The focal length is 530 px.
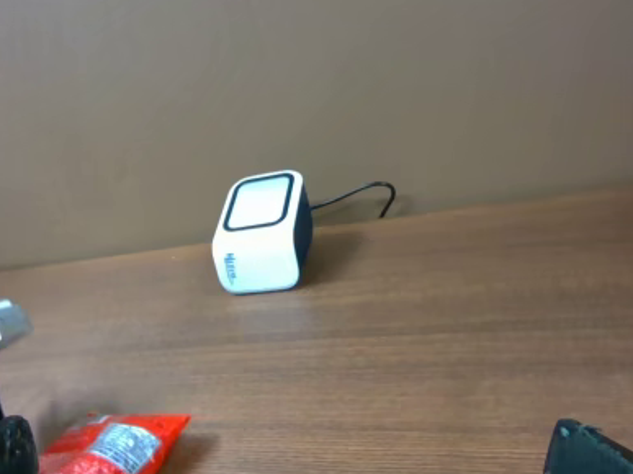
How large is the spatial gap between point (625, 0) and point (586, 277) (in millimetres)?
262

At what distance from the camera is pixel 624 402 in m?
0.32

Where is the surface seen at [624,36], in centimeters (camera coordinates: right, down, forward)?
(28.7, -18.7, 51.0)

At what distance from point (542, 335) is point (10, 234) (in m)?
0.75

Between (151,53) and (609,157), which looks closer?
(609,157)

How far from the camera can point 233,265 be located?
53.2 centimetres

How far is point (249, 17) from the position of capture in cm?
56.9

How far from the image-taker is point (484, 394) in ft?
1.14

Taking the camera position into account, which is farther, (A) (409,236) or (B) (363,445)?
(A) (409,236)

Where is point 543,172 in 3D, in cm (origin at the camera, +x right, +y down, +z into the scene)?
(24.4, -6.9, 58.4)

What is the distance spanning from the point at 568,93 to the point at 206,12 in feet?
1.26

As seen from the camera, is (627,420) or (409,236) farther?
(409,236)

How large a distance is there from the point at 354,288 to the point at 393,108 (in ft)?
0.69

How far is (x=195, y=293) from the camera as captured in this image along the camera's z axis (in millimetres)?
577

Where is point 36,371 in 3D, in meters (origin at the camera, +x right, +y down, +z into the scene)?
(-0.276, 0.133, 0.505)

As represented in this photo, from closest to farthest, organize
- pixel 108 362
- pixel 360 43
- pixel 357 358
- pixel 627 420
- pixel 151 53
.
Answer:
pixel 627 420, pixel 357 358, pixel 108 362, pixel 360 43, pixel 151 53

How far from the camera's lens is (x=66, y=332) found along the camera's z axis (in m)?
0.57

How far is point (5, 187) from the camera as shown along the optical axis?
0.74 m

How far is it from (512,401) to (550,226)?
24.0 cm

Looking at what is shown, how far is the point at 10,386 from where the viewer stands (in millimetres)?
491

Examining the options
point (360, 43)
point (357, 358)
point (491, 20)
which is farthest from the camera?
point (360, 43)

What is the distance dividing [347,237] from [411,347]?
0.22m

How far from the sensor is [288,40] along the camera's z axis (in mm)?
572
